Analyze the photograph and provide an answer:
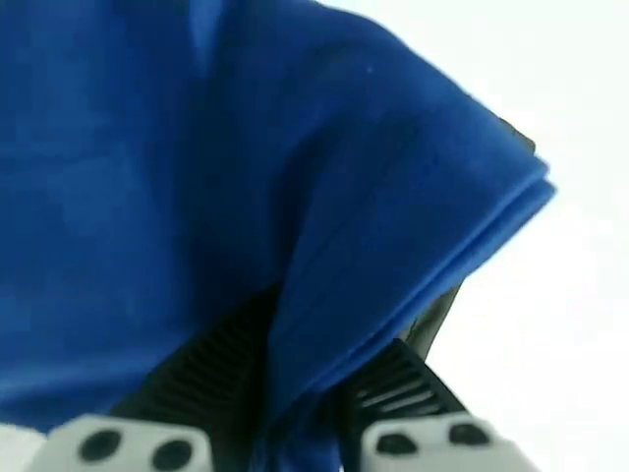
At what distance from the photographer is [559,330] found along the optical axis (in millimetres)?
266

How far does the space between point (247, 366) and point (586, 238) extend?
9.51 inches

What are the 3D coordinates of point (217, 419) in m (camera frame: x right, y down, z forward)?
(-0.019, 0.033, 0.081)

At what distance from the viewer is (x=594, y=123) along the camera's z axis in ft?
0.84

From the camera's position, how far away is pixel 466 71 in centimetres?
22.6

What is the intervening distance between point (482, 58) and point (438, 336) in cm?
14.7

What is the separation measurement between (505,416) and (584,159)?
6.12 inches

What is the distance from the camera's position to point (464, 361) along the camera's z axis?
0.25 meters

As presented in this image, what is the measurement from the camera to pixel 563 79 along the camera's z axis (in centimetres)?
24.5

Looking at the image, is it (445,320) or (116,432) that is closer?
(116,432)

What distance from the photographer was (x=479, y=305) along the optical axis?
24.5cm

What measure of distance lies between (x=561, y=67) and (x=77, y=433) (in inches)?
10.74

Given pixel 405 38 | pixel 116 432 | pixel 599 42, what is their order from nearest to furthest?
pixel 116 432
pixel 405 38
pixel 599 42

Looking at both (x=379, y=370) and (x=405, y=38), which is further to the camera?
(x=405, y=38)

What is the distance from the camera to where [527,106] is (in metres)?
0.24

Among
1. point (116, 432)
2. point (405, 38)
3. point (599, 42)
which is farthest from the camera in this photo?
point (599, 42)

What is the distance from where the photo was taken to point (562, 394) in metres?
0.27

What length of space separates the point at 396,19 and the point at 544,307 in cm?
18.0

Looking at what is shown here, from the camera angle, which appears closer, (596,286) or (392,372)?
(392,372)

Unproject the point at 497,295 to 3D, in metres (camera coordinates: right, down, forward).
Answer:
(0.098, 0.033, 0.248)

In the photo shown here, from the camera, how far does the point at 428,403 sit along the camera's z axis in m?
0.08

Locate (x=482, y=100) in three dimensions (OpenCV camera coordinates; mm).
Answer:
(82, -70, 231)
